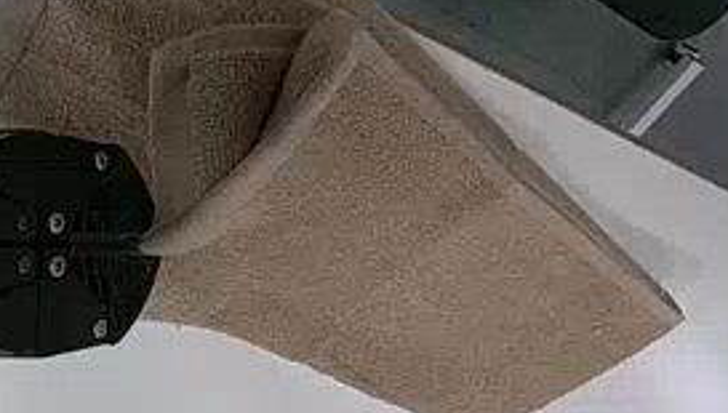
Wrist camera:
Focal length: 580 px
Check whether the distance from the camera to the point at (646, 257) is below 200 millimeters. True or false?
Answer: false
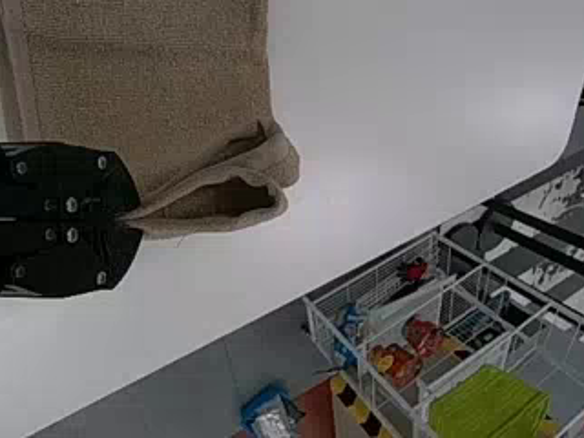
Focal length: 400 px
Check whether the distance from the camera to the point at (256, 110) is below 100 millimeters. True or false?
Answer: false
